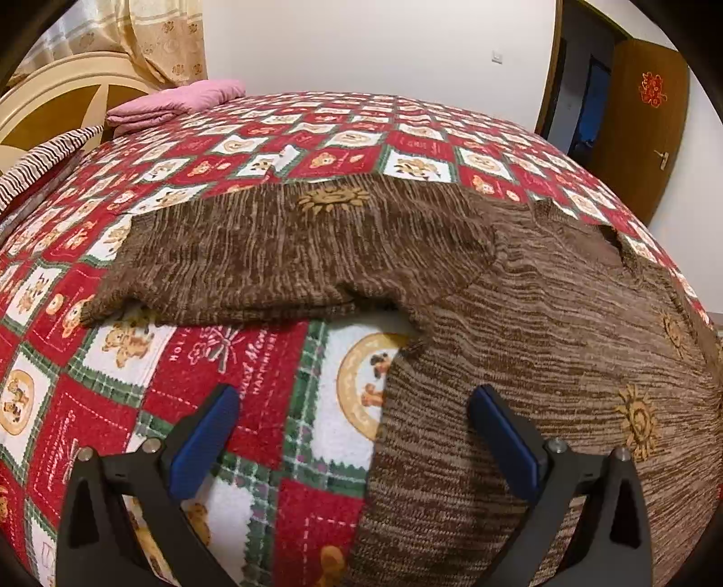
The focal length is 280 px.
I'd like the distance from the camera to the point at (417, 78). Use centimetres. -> Maybe 142.9 centimetres.
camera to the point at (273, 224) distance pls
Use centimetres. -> Estimated at 18.8 centimetres.
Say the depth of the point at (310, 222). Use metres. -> I'd say 0.186 metres.
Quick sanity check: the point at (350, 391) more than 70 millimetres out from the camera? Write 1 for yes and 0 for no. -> 1
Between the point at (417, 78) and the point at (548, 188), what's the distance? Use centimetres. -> Around 183.7 centimetres.
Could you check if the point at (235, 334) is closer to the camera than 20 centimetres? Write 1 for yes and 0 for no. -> 1
